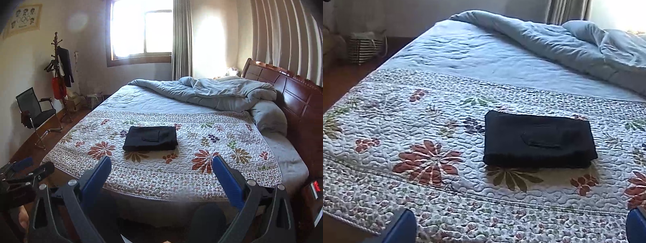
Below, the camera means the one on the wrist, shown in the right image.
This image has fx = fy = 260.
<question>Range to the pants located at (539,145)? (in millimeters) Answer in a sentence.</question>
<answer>The pants located at (539,145) lies at roughly 705 mm from the camera.</answer>
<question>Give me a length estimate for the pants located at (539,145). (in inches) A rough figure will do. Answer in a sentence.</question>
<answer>The length of the pants located at (539,145) is about 12 in.</answer>
